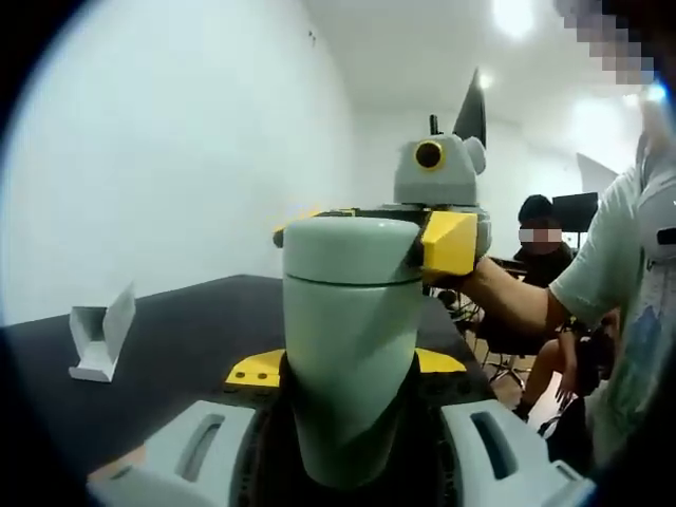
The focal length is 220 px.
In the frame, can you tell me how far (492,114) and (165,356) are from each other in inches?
117.84

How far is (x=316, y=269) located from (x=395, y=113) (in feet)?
8.508

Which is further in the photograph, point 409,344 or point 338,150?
point 338,150

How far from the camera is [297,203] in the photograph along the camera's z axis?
3.831 feet

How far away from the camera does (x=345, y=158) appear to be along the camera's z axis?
196.4 centimetres

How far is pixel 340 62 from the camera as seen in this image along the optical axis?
4.616 ft

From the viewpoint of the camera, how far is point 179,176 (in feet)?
1.516

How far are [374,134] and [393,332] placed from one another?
2497 mm

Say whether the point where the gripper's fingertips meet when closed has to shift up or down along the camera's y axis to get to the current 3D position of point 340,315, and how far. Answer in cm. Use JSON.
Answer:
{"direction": "up", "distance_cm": 3.0}

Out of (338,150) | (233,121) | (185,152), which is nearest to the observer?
(185,152)

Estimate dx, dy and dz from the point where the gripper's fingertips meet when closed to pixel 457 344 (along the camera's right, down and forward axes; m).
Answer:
(0.193, 0.099, 0.184)

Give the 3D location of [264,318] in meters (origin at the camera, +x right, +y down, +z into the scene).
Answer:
(-0.145, 0.121, 0.388)

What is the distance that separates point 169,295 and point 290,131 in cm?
94.5

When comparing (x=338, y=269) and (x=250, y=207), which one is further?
(x=250, y=207)

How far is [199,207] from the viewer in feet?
1.822

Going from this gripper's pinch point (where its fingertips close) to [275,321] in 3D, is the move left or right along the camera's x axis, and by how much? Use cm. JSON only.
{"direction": "left", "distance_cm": 12.0}

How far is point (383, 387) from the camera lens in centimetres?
7.9

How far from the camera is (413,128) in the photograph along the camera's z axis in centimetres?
204.7

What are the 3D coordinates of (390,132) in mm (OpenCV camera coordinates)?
(523, -1312, 2121)

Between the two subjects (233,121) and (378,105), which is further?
(378,105)

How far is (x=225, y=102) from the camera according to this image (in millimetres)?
550

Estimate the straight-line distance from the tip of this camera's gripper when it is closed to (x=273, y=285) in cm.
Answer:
57.0

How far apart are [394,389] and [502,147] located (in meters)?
2.797

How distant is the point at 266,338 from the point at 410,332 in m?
0.287

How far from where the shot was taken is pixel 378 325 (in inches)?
2.93

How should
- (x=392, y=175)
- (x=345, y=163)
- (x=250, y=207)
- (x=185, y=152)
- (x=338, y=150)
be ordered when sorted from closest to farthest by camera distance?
1. (x=185, y=152)
2. (x=250, y=207)
3. (x=338, y=150)
4. (x=345, y=163)
5. (x=392, y=175)

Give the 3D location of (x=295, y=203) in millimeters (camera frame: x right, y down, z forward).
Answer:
(-248, -269, 1149)
